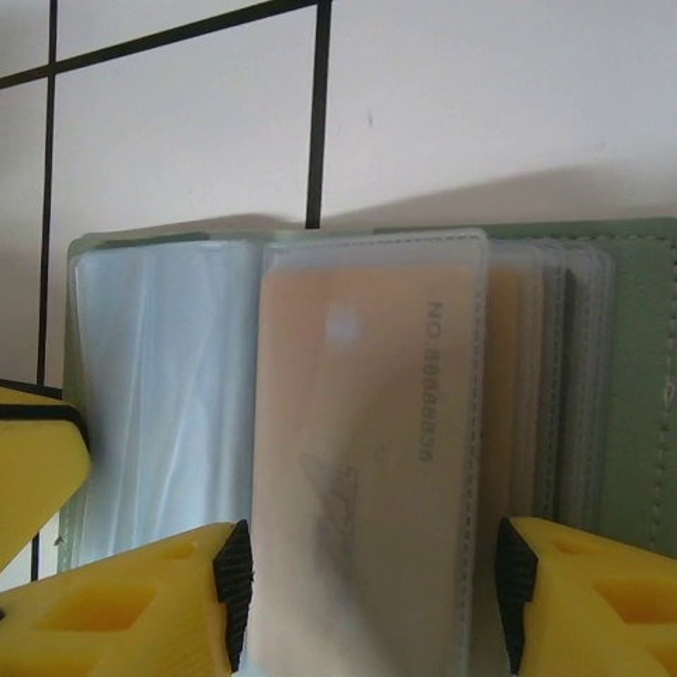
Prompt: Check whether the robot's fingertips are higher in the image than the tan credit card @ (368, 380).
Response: No.

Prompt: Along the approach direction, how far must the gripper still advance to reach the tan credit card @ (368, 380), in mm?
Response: 34 millimetres forward.

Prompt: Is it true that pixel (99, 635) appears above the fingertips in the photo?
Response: No.

